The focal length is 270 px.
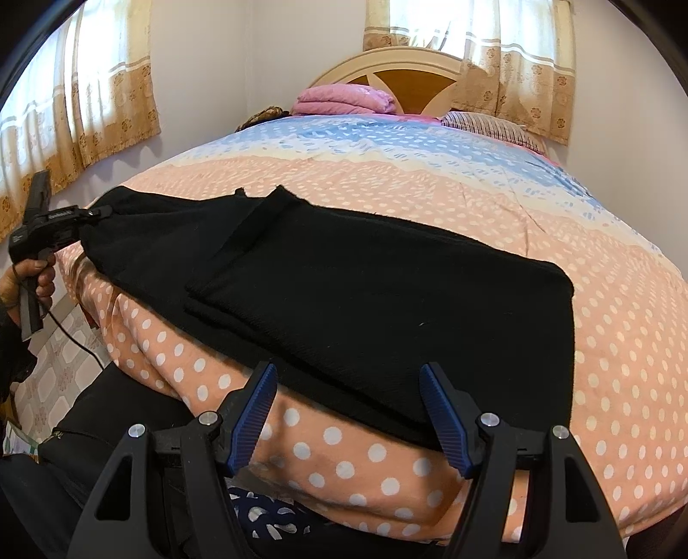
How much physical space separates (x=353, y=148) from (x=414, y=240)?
45.0cm

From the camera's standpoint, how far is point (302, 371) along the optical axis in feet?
0.441

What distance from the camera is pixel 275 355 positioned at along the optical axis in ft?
0.466

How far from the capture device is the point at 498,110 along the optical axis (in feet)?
3.785

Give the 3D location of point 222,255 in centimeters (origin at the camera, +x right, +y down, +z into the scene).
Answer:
(-9.7, -3.2, 18.9)

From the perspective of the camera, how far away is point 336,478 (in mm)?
108

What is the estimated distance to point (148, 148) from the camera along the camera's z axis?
115.9 centimetres

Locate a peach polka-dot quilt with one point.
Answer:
(602, 344)

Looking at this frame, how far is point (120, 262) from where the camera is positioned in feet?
0.689

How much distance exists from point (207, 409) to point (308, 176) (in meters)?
0.337

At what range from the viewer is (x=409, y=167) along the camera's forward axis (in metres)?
0.409

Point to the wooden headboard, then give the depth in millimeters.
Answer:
[413, 82], 1290 millimeters

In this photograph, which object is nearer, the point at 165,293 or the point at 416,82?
the point at 165,293

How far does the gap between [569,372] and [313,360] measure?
147mm

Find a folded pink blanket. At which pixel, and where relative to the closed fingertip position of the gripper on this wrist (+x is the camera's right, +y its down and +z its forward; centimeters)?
(344, 100), offset (-1.4, -115.7, 108.7)

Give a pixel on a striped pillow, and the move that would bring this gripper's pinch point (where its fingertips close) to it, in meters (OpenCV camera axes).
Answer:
(486, 125), offset (0.775, -0.986, 0.966)

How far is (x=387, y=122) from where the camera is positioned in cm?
98.7

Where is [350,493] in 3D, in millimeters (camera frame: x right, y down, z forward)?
(2, 97, 104)

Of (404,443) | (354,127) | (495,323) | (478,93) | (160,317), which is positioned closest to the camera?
(404,443)

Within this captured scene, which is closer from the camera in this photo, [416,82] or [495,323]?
[495,323]

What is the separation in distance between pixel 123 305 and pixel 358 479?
247 millimetres
